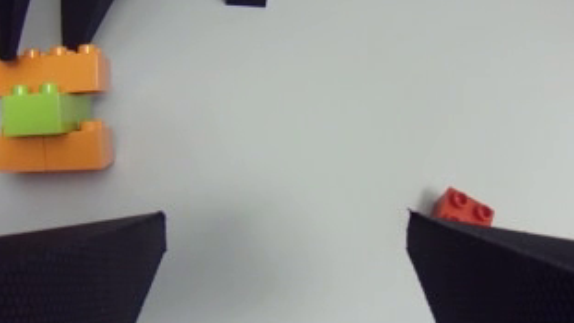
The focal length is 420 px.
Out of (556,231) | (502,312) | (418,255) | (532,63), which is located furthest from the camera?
(532,63)

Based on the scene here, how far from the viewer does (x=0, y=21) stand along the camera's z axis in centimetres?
15.4

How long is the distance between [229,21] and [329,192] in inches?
6.01

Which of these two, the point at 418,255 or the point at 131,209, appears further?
the point at 131,209

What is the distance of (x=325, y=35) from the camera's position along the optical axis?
302 mm

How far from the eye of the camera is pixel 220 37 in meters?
0.286

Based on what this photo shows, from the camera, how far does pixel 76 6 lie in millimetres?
203

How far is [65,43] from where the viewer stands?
20.6 centimetres

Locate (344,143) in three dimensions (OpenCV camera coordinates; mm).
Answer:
(34, -11, 251)

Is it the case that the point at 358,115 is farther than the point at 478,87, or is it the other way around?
the point at 478,87

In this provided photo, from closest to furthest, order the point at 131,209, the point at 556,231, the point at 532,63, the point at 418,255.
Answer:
1. the point at 418,255
2. the point at 131,209
3. the point at 556,231
4. the point at 532,63

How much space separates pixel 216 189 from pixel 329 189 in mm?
62

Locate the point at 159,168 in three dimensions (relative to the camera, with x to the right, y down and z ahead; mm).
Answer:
(-70, 5, 225)

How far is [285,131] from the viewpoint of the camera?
249mm

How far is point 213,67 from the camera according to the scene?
0.886 ft

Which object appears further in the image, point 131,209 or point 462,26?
point 462,26

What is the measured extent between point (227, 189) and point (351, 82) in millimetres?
115

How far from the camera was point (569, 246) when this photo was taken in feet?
0.207

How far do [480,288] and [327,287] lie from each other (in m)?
0.135

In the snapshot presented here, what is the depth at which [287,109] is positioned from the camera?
259 mm

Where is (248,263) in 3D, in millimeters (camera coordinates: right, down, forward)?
(-19, 50, 204)

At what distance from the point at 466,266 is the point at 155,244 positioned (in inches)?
3.12

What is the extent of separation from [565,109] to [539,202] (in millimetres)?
111
